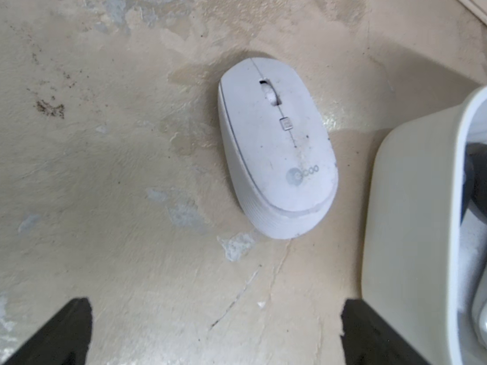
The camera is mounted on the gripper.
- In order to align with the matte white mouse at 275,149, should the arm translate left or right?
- right
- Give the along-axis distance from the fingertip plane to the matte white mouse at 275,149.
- 73 mm
